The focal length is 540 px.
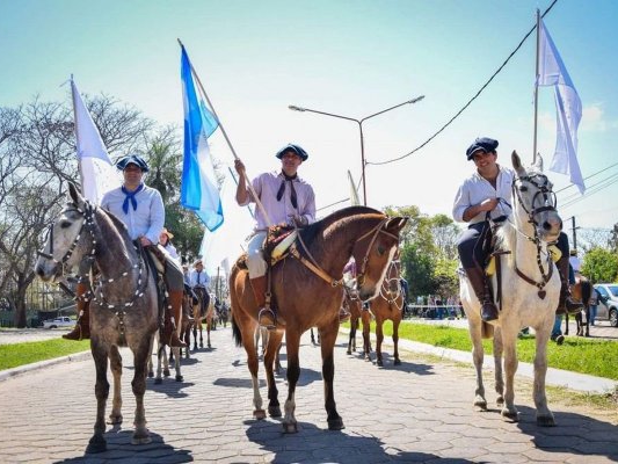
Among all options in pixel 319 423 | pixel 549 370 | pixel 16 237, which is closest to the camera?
pixel 319 423

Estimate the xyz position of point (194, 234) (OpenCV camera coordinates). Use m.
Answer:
(-9.68, 0.25, 45.72)

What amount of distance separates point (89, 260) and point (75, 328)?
47.5 inches

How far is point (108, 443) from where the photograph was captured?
18.9ft

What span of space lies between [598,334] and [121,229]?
1736 cm

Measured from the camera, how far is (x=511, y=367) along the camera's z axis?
615cm

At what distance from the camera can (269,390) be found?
7.15 m

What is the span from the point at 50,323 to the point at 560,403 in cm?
5755

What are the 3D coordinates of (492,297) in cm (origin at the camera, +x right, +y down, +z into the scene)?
(219, 78, 642)

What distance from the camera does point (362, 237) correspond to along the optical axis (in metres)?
5.95

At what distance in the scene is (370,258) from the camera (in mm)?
5774

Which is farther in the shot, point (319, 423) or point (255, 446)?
point (319, 423)

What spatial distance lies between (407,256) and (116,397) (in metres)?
61.5

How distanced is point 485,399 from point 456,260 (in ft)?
226

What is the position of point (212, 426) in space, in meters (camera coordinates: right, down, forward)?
(-1.13, 2.29, 6.37)

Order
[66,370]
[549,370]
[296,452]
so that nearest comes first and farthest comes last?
1. [296,452]
2. [549,370]
3. [66,370]

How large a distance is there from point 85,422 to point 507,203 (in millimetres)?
6109

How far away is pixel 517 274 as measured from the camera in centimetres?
617

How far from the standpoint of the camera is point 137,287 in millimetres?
6091

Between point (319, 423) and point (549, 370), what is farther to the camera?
point (549, 370)

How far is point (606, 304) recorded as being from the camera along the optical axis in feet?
74.1

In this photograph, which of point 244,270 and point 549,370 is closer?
point 244,270

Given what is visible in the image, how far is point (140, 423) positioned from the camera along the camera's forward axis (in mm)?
5678
